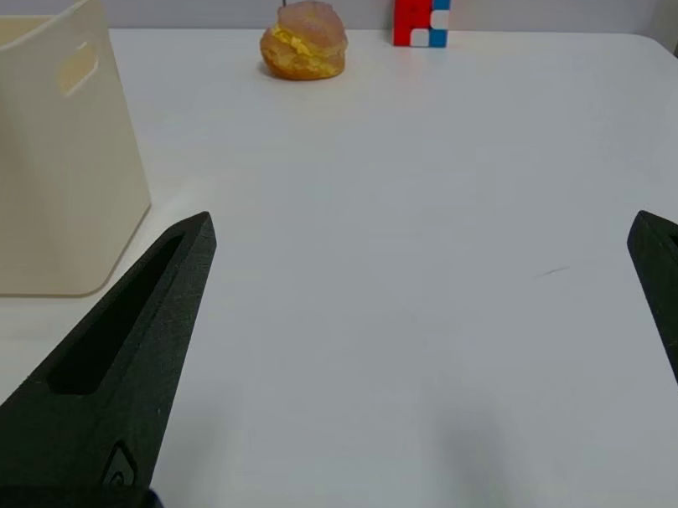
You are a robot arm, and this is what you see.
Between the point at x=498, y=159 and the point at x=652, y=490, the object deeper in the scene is the point at x=498, y=159.
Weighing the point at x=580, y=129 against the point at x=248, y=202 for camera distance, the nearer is the point at x=248, y=202.
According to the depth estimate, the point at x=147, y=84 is 49.5cm from the camera.
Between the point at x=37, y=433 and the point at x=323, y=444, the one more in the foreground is the point at x=37, y=433.
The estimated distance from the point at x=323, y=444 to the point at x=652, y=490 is 12.1cm.
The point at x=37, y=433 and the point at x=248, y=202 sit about 28.1cm from each other.
